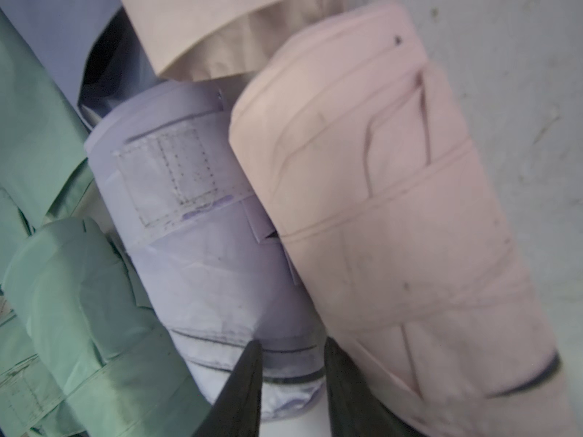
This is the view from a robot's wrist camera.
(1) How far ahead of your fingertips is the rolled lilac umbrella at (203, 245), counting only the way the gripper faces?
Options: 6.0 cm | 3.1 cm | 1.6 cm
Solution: 1.6 cm
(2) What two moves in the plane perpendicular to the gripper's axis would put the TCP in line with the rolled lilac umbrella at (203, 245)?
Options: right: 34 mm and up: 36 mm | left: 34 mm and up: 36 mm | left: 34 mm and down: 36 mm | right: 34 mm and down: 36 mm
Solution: left: 34 mm and up: 36 mm
